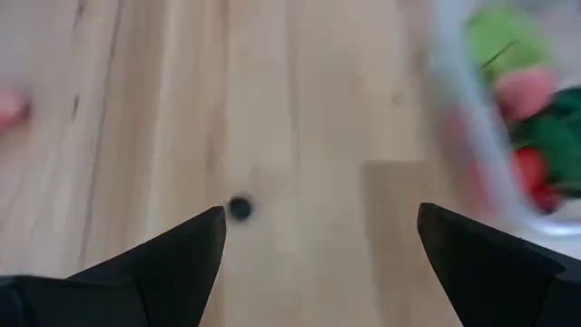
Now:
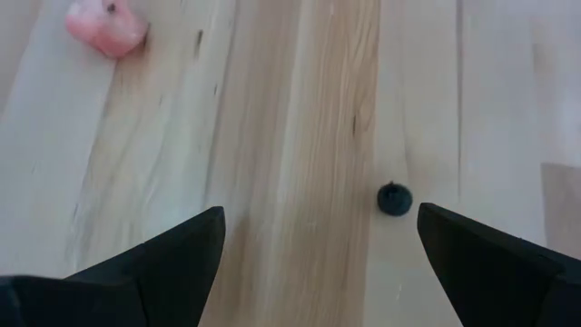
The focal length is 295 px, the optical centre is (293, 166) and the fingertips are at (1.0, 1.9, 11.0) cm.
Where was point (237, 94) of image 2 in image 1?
[111, 143]
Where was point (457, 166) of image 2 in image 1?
[294, 176]
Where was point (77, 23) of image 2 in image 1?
out of view
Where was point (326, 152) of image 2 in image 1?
[187, 179]
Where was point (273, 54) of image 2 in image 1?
[140, 108]
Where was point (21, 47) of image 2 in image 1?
out of view
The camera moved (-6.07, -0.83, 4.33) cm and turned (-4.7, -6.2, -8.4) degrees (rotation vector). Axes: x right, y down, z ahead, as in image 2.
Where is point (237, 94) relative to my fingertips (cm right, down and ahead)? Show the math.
In image 1: (111, 143)
Lens distortion: small
Without the rotation = (111, 143) rotated by (4.7, 6.2, 8.4) degrees = (157, 97)
Disparity in x = 157 − 237 = -80 px
Pixels from centre = 157 − 293 = -136 px
Depth = (focal length × move right − pixels from centre × move ahead) ÷ disparity = (295 × (-6.07) − (-136) × 4.33) ÷ (-80) = (-1790.65 − (-588.88)) ÷ (-80) = -1201.77 ÷ (-80) = 15.0 cm
Right of the camera = (x − centre x) × depth ÷ focal length = (237 − 293) × 15.0 ÷ 295 = -2.8 cm
Down from the camera = (y − centre y) × depth ÷ focal length = (94 − 166) × 15.0 ÷ 295 = -3.7 cm
From the fingertips = (right, down, depth) − fingertips = (-2.8, -3.7, 15.0) − (1.0, 1.9, 11.0) = (-3.8, -5.6, 4.0) cm
Is that point where the fingertips would close? no
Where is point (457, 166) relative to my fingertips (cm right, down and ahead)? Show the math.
In image 1: (294, 176)
Lens distortion: small
Without the rotation = (294, 176) rotated by (4.7, 6.2, 8.4) degrees = (326, 154)
Disparity in x = 326 − 457 = -131 px
Pixels from centre = 326 − 293 = 33 px
Depth = (focal length × move right − pixels from centre × move ahead) ÷ disparity = (295 × (-6.07) − 33 × 4.33) ÷ (-131) = (-1790.65 − 142.89) ÷ (-131) = -1933.54 ÷ (-131) = 14.8 cm
Right of the camera = (x − centre x) × depth ÷ focal length = (457 − 293) × 14.8 ÷ 295 = 8.2 cm
Down from the camera = (y − centre y) × depth ÷ focal length = (166 − 166) × 14.8 ÷ 295 = 0.0 cm
From the fingertips = (right, down, depth) − fingertips = (8.2, 0.0, 14.8) − (1.0, 1.9, 11.0) = (7.2, -1.9, 3.8) cm
Is that point where the fingertips would close? no
